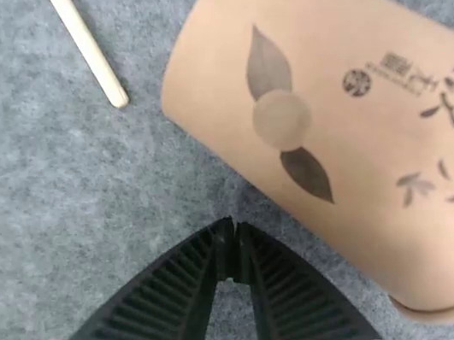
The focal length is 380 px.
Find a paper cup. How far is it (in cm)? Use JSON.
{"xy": [350, 151], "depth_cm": 8.1}
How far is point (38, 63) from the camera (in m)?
0.127
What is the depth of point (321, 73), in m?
0.080
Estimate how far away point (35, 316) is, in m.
0.123
